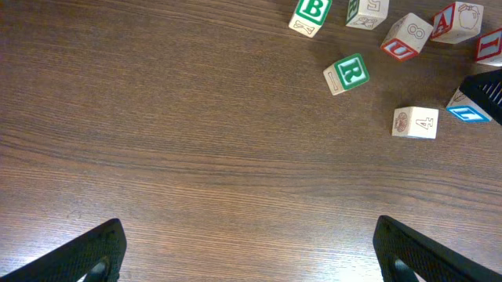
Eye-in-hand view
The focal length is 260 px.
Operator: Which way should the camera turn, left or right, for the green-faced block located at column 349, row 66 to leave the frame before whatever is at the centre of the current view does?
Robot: left
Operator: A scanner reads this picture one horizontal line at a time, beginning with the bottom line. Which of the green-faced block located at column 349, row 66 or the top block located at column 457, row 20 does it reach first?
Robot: the green-faced block
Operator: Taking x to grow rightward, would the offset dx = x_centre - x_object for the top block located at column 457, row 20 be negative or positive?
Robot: negative
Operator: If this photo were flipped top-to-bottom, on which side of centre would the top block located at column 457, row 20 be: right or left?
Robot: right
